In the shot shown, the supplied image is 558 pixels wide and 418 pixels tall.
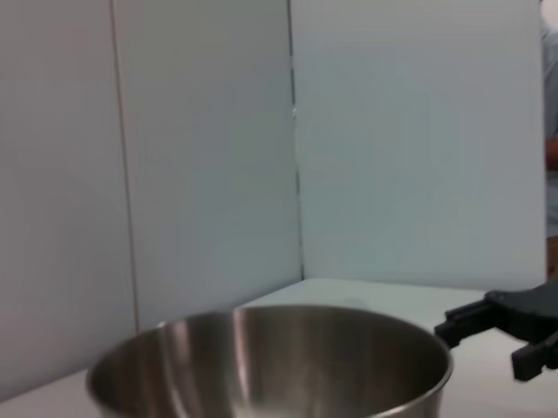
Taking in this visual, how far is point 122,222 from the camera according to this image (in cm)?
61.3

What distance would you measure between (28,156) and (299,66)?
53.6 centimetres

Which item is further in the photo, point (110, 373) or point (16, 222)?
point (16, 222)

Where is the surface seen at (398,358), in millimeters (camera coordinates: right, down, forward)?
(87, 103, 372)

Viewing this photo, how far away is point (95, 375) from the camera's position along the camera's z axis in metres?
0.300

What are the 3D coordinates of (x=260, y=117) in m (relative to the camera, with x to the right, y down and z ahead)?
(-0.021, -0.151, 0.849)

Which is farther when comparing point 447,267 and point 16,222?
point 447,267

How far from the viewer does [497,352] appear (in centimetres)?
55.6

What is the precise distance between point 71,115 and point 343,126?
47.2cm

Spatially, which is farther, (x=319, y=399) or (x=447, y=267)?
(x=447, y=267)

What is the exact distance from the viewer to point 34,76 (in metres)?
0.520

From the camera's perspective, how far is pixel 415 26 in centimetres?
81.6

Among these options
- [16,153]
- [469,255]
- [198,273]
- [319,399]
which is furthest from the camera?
[469,255]

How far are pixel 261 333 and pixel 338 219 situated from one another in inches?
20.24

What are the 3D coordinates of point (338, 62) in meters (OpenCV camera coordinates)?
(0.109, -0.249, 0.888)

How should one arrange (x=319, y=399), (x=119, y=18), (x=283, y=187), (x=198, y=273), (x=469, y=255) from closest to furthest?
(x=319, y=399)
(x=119, y=18)
(x=198, y=273)
(x=469, y=255)
(x=283, y=187)

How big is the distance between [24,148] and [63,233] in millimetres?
93

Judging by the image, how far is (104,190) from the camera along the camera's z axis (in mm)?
591

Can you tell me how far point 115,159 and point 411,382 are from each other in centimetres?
40.7

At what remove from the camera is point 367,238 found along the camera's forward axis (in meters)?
0.888

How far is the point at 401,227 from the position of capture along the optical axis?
856 millimetres

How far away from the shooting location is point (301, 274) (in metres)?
0.951

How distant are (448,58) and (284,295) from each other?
433 millimetres
